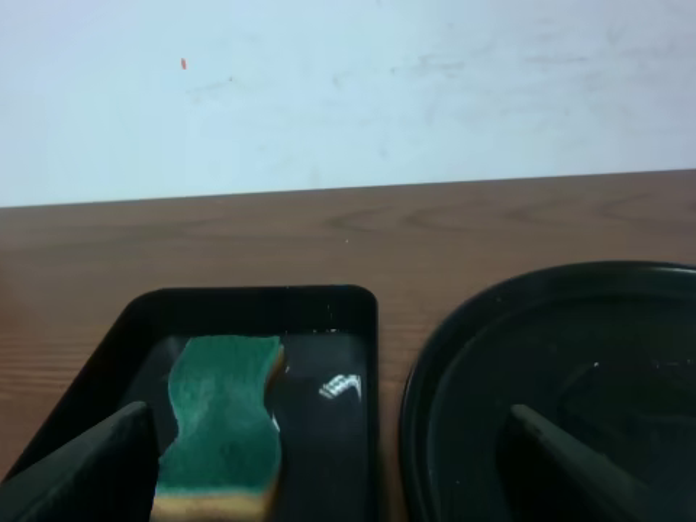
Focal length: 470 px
- Distance from camera to point [248, 144] minus distance to point [405, 402]: what is it in meters? No need to be exact.
- 0.29 metres
- Say whether point [499, 390] sits closer to the lens than point [670, 280] does.
- yep
- Which of these two is further from the camera: point [296, 438], point [19, 128]?
- point [19, 128]
- How far from the camera would you say point [512, 113] is in meters? No need to be exact.
- 0.57 metres
- what's the real distance point [499, 390] to point [248, 144]
Give it in meters. No need to be exact.
- 0.42 metres
- Point [19, 128] to point [512, 113], how far in meters? No need to be exact.
- 0.61 metres
